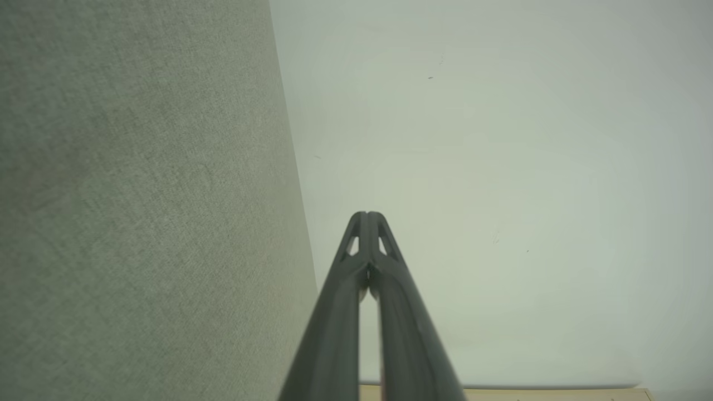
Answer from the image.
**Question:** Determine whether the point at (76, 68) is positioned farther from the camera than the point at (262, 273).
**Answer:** no

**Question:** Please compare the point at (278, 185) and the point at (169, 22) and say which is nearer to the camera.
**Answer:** the point at (169, 22)

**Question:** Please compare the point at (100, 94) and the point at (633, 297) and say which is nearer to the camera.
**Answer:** the point at (100, 94)

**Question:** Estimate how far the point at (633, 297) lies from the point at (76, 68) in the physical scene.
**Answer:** 1.036 m

